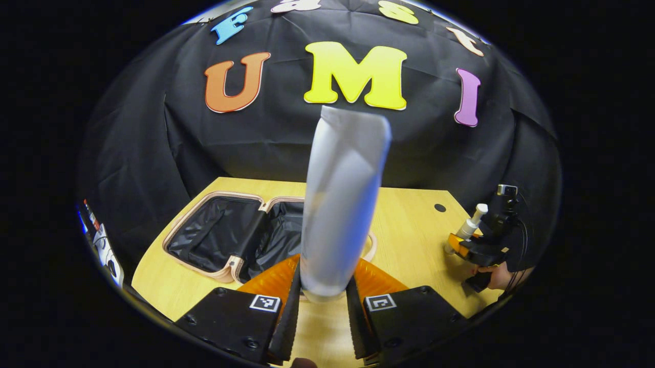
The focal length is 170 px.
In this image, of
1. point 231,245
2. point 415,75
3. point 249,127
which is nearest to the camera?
point 231,245

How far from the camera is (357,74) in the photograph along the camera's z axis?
0.386 m

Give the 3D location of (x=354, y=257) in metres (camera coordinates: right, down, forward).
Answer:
(0.015, 0.043, 0.078)

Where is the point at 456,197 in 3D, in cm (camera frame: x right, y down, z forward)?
(62.3, 6.4, 59.7)

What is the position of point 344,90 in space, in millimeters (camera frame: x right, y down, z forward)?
(54, -337, 420)

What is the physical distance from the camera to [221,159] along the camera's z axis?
1.920 ft

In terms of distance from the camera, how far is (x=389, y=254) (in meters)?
0.340

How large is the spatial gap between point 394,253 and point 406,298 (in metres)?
0.331

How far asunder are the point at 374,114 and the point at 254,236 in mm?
513

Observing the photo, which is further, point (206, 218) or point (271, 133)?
point (271, 133)

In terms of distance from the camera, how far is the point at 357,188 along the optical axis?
0.201 ft

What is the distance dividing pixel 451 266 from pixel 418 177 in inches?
15.80

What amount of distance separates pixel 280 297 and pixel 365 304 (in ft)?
0.159

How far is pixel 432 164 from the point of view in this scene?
0.526 meters

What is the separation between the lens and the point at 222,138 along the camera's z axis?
53.0cm

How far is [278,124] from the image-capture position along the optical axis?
498 millimetres

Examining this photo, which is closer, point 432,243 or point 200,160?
point 432,243

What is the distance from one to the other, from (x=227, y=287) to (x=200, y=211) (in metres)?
0.252

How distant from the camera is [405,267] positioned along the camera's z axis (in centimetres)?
30.1

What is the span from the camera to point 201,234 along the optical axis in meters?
0.288

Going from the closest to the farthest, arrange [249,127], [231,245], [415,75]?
[231,245] → [415,75] → [249,127]

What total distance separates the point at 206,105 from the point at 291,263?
2.386ft

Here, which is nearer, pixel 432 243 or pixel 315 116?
pixel 432 243
